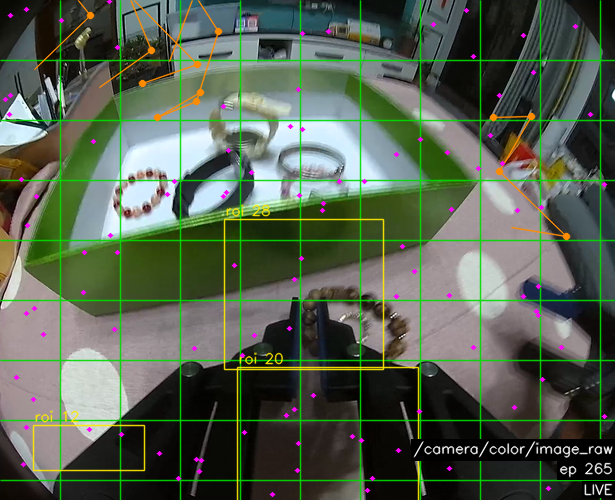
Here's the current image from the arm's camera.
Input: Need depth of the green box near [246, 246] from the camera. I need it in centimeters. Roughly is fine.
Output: 10
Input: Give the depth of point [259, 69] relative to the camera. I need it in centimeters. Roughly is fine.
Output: 20
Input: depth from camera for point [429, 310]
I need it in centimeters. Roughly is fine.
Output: 15
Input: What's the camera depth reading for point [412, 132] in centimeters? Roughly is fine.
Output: 17
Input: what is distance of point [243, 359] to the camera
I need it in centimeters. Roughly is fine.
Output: 7
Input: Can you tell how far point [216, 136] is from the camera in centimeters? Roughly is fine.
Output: 20
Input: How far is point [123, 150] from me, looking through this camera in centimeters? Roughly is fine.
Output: 19
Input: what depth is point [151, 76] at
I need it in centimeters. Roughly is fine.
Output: 96
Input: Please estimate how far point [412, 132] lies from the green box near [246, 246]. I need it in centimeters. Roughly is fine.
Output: 17
